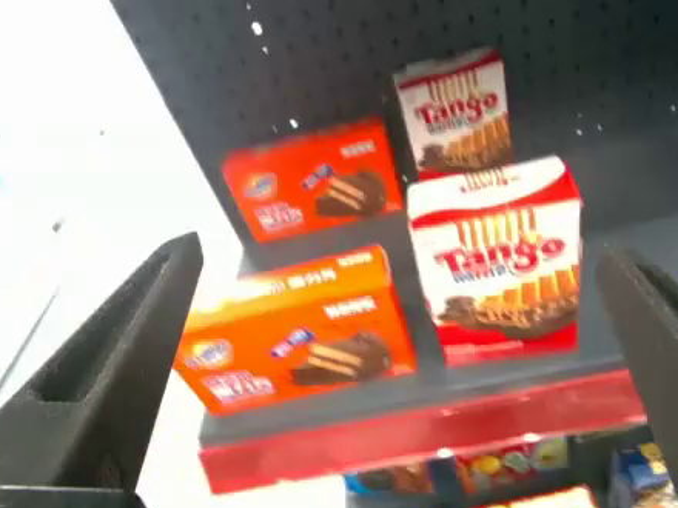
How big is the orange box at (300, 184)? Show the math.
Actual span ≈ 16.2 cm
Endpoints: (236, 200), (391, 162)
Span in pixels = sqrt((391 - 236)^2 + (200 - 162)^2) = 160 px
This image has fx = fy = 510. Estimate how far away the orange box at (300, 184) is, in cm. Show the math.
Depth = focal length * actual span / span in pixels = 510 * 16.2 / 160 = 51.6 cm
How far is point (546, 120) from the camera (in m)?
0.53
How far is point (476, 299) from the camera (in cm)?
32.0
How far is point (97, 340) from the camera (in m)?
0.09
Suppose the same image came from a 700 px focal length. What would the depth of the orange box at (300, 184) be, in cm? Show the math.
Depth = focal length * actual span / span in pixels = 700 * 16.2 / 160 = 70.9 cm
